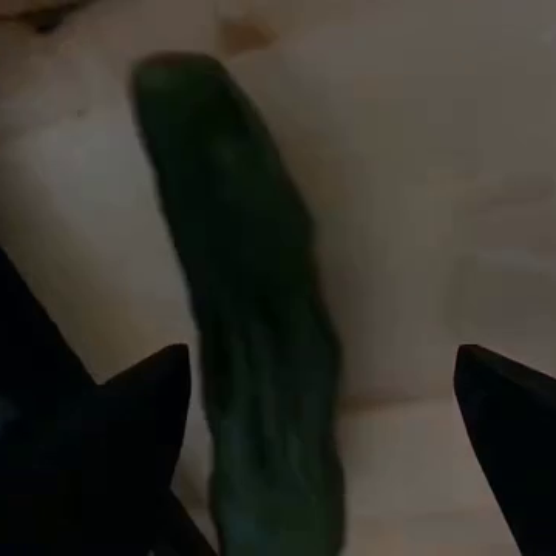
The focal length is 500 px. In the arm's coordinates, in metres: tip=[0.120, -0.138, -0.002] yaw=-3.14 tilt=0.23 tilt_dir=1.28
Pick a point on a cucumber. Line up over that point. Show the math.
Cucumber: pixel (250, 311)
Spot straight below the gripper: (329, 362)
Gap right in the picture: about -0.017 m
Gap up in the picture: about 0.014 m
Picture right, in the arm's axes = (cos(yaw), sin(yaw)) = (cos(-3.14), sin(-3.14)) = (-1.000, -0.002)
Picture up, in the arm's axes = (-sin(yaw), cos(yaw)) = (0.002, -1.000)
Move = gap right * picture right + gap up * picture up = -0.017 * (-1.000, -0.002) + 0.014 * (0.002, -1.000) = (0.017, -0.014) m
New position = tip + move = (0.120, -0.138) + (0.017, -0.014) = (0.137, -0.152) m
Distance to move = sqrt(0.017^2 + (-0.014)^2) = 0.022 m
Lined up to begin with (within 0.02 m)? 0.022 >= 0.02, so no
